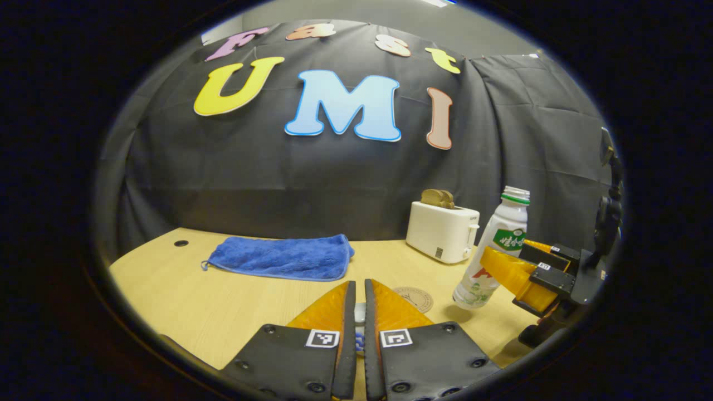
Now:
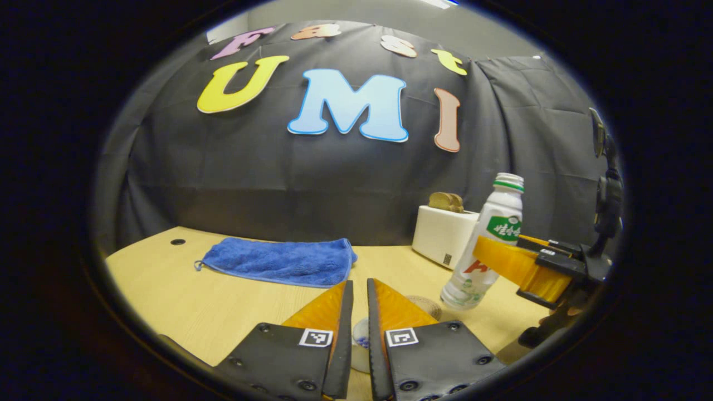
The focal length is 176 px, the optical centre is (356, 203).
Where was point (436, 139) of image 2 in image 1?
[428, 137]
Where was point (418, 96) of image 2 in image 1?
[411, 95]
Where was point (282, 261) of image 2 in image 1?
[284, 257]
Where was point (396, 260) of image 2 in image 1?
[391, 254]
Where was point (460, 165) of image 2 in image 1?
[452, 162]
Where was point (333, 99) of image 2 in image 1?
[328, 101]
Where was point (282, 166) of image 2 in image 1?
[280, 166]
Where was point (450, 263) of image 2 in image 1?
[442, 256]
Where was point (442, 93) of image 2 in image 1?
[435, 92]
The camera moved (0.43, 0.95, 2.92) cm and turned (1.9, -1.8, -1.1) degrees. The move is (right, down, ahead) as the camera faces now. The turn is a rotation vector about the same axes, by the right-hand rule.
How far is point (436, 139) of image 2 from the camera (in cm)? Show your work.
In image 1: (428, 137)
Lens distortion: too large to triangulate
Depth by eye ≈ 59.4 cm
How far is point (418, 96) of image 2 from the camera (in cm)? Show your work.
In image 1: (411, 95)
Lens distortion: too large to triangulate
Depth by eye ≈ 55.4 cm
